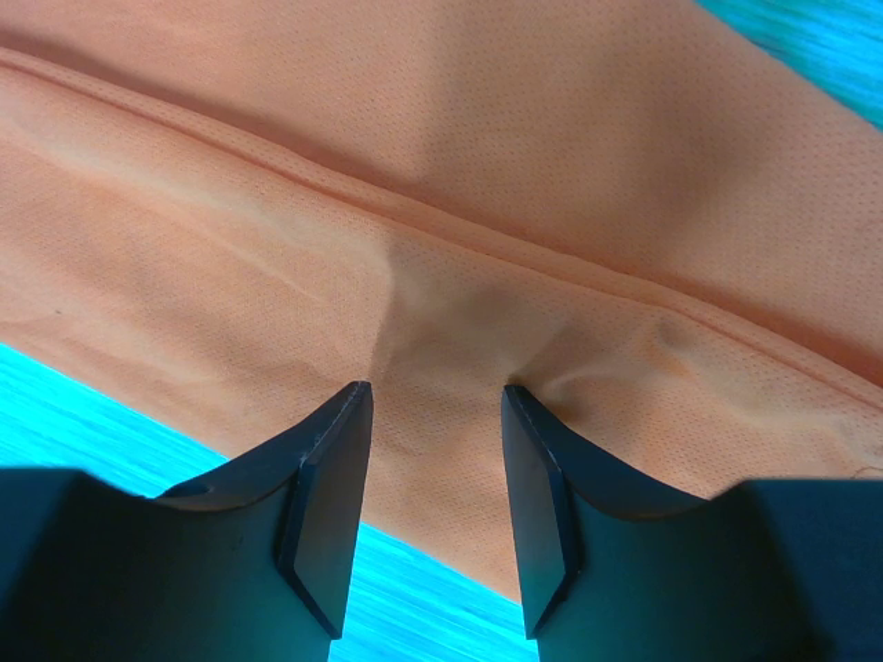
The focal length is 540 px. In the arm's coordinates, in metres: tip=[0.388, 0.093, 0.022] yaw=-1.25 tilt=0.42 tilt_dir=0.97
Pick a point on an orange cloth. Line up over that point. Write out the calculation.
Orange cloth: pixel (271, 203)
Going straight down, the gripper lands at: (441, 379)
Offset right in the image ≈ -0.046 m
Offset up in the image ≈ 0.049 m
Image right, in the arm's axes = (cos(yaw), sin(yaw)) = (cos(-1.25), sin(-1.25)) = (0.315, -0.949)
Image up, in the arm's axes = (-sin(yaw), cos(yaw)) = (0.949, 0.315)
Move = offset right × image right + offset up × image up = -0.046 × (0.315, -0.949) + 0.049 × (0.949, 0.315) = (0.032, 0.059) m
New position = tip + move = (0.388, 0.093) + (0.032, 0.059) = (0.420, 0.152) m
Distance to move = √(0.032² + 0.059²) = 0.067 m
Already lined up (within 0.02 m)? 0.067 ≥ 0.02, so no
